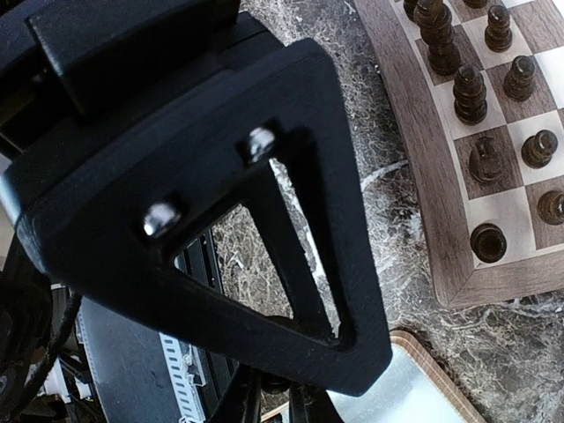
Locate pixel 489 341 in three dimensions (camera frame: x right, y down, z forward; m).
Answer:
(0.125, 0.075, 0.133)

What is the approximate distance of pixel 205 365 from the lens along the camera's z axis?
0.901 feet

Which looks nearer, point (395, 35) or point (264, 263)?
point (395, 35)

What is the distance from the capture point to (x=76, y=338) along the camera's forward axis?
22.75 inches

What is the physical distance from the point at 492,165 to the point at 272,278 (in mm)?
171

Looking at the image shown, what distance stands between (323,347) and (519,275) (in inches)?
4.51

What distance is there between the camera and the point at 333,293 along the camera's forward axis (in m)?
0.068

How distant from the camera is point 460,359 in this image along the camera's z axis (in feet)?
0.467

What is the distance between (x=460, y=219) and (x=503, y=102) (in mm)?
63

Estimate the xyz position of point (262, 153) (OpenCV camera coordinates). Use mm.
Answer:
(-2, -11, 54)

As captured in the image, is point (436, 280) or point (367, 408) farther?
point (367, 408)

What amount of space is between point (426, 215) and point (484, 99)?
0.063 metres

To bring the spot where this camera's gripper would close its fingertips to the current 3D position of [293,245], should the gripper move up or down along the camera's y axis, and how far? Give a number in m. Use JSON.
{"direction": "up", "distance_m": 0.040}

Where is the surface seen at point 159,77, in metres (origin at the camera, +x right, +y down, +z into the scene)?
(-0.020, -0.023, 0.046)

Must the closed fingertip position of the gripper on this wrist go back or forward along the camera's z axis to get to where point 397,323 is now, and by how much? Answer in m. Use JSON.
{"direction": "forward", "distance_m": 0.075}

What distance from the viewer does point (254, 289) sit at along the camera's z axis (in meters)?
0.237

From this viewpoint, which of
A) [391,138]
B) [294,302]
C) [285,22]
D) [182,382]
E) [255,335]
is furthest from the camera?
[182,382]

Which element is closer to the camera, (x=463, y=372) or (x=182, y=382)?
(x=463, y=372)

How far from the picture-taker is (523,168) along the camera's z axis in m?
0.107

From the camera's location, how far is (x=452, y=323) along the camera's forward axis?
5.81 inches

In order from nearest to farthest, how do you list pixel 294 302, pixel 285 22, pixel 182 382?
pixel 294 302 → pixel 285 22 → pixel 182 382

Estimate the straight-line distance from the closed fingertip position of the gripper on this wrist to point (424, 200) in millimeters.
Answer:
105

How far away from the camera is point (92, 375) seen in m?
0.517

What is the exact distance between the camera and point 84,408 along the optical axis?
1.896 feet

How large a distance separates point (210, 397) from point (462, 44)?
0.364 m

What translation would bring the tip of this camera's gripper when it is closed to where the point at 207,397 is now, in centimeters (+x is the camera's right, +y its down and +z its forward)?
(-7.1, 14.5, 18.3)

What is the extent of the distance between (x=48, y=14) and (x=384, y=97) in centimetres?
18.3
